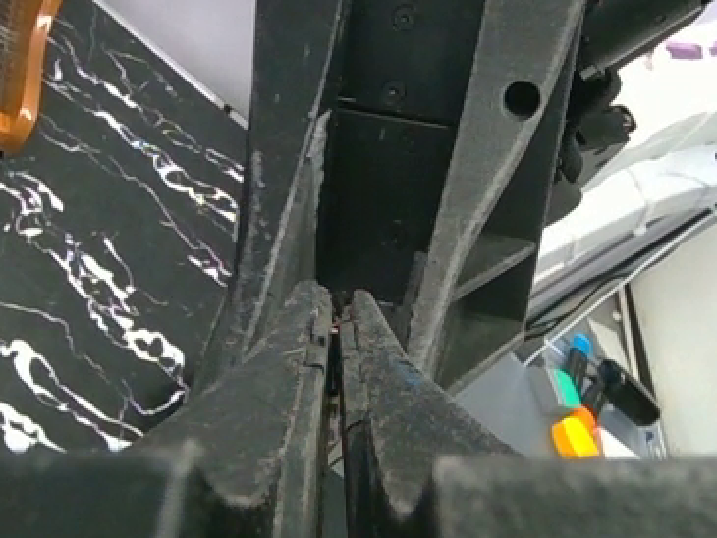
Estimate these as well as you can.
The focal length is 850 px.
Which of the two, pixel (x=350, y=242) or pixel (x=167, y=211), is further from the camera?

pixel (x=167, y=211)

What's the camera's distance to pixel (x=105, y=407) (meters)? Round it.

0.49

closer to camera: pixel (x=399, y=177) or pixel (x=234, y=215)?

pixel (x=399, y=177)

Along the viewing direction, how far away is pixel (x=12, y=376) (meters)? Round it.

0.46

